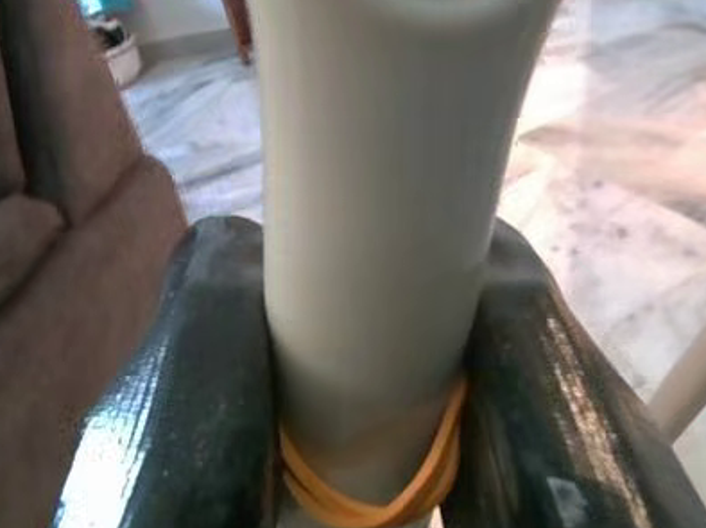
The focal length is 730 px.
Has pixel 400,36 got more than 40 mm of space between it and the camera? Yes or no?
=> yes
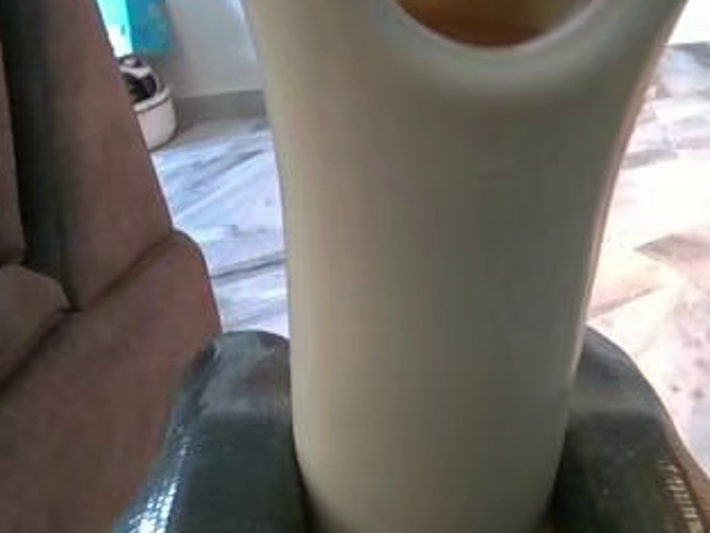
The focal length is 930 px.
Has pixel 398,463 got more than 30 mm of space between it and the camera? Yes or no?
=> yes
